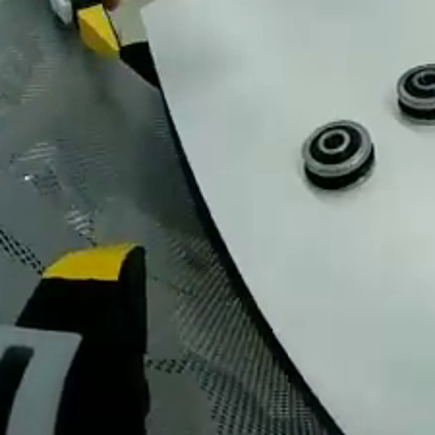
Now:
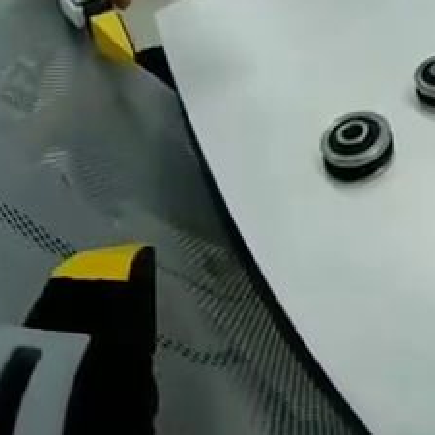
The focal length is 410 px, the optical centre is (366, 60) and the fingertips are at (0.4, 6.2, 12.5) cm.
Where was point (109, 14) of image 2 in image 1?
[96, 8]
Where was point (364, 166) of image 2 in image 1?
[345, 176]
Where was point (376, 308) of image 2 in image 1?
[356, 316]
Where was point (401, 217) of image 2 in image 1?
[383, 228]
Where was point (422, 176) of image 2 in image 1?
[404, 187]
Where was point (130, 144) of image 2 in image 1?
[114, 139]
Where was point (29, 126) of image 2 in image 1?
[17, 120]
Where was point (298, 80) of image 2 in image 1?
[282, 83]
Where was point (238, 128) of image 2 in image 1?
[223, 128]
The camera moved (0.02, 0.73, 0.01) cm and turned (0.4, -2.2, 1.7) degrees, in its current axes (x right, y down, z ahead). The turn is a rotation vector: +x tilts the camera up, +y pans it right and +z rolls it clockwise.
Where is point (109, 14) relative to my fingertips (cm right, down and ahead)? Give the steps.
Match in image 1: (96, 8)
Lens distortion: too large to triangulate
Depth by eye ≈ 25.8 cm
Right of the camera ≈ -19.0 cm
Down from the camera ≈ -3.4 cm
Offset = (right, down, depth) - fingertips = (-19.0, -3.4, 25.8) - (0.4, 6.2, 12.5) = (-19.4, -9.6, 13.3) cm
Between the fingers? no
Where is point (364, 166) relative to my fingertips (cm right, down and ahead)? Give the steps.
Match in image 1: (345, 176)
Lens distortion: too large to triangulate
Depth by eye ≈ 22.3 cm
Right of the camera = (x - centre x) × depth / focal length = (364 - 366) × 22.3 / 410 = -0.1 cm
Down from the camera = (y - centre y) × depth / focal length = (166 - 60) × 22.3 / 410 = 5.8 cm
Offset = (right, down, depth) - fingertips = (-0.1, 5.8, 22.3) - (0.4, 6.2, 12.5) = (-0.5, -0.4, 9.8) cm
Between the fingers? no
